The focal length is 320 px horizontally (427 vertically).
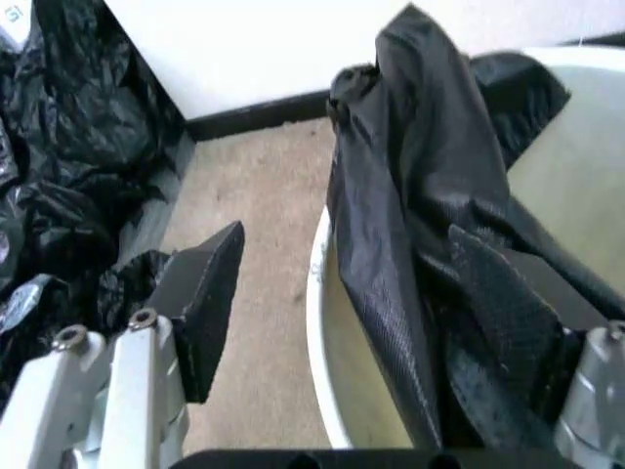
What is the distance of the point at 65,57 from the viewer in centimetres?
65.8

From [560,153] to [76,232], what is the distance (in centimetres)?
77.8

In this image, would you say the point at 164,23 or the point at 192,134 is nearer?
the point at 164,23

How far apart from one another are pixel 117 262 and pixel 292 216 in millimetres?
431

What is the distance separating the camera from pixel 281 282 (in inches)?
22.21

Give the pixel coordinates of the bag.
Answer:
(410, 196)

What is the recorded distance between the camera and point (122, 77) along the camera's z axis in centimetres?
70.2

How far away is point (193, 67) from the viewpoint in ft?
2.22

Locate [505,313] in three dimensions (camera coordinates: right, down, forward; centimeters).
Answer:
(6.2, 1.8, 9.8)

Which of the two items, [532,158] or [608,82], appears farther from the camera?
[532,158]

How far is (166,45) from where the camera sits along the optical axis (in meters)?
0.65

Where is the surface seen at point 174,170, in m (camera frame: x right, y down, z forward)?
(-0.337, -0.125, 0.802)

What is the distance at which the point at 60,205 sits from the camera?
626 millimetres

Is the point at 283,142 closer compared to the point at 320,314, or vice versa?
the point at 320,314

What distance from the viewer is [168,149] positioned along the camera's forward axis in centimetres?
78.5

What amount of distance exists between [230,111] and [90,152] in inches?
12.02

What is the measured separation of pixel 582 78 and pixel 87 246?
2.600 feet

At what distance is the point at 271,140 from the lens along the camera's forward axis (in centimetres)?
72.3
